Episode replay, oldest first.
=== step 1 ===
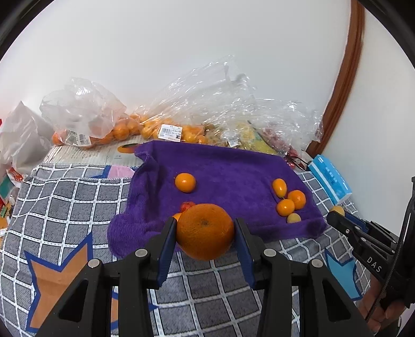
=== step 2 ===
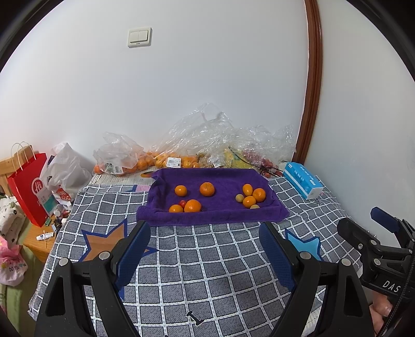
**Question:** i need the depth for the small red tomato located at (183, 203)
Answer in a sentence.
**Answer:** From the lens, the small red tomato located at (183, 203) is about 39 cm away.

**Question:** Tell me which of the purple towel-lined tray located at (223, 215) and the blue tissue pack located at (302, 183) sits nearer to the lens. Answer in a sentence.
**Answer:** For the purple towel-lined tray located at (223, 215) versus the blue tissue pack located at (302, 183), closer to the camera is the purple towel-lined tray.

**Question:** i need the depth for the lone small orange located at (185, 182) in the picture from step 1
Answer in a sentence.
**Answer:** The picture puts the lone small orange located at (185, 182) in the picture from step 1 at a depth of 26 cm.

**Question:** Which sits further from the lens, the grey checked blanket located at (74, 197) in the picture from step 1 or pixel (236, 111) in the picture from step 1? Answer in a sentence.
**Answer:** Measured from the camera, the farther of pixel (236, 111) in the picture from step 1 and the grey checked blanket located at (74, 197) in the picture from step 1 is pixel (236, 111) in the picture from step 1.

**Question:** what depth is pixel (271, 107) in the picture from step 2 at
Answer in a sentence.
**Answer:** The camera sees pixel (271, 107) in the picture from step 2 at a depth of 62 cm.

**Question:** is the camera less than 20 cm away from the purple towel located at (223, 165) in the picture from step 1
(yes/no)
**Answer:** No

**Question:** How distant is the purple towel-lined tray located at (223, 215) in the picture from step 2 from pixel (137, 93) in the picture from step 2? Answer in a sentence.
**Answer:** The vector from pixel (137, 93) in the picture from step 2 to the purple towel-lined tray located at (223, 215) in the picture from step 2 has a length of 52 cm.

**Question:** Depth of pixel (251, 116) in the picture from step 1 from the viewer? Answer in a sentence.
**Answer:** Looking through the camera, pixel (251, 116) in the picture from step 1 is about 42 cm away.

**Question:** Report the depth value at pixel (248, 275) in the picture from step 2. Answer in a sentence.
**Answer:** The camera is separated from pixel (248, 275) in the picture from step 2 by 25 cm.

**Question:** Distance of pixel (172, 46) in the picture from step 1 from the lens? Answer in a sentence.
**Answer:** The z-distance from the camera to pixel (172, 46) in the picture from step 1 is 32 cm.

